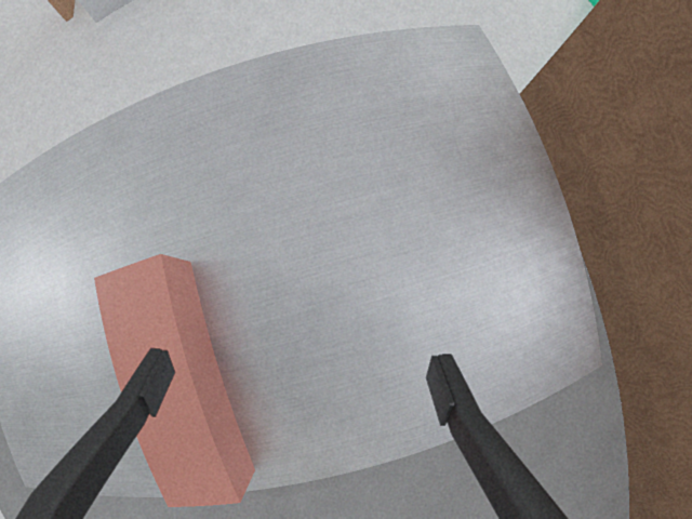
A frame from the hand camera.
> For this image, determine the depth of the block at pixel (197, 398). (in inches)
Around 7.2 in.
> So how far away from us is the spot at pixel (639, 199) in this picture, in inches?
The spot at pixel (639, 199) sits about 11.7 in away.
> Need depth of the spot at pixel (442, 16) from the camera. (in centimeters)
126.6 cm from the camera.
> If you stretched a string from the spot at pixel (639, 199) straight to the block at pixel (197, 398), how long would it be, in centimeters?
Straight line: 49.0 cm.
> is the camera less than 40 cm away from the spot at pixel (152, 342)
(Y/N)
Y.
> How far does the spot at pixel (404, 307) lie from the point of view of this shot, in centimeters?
Estimated at 24.1 cm.
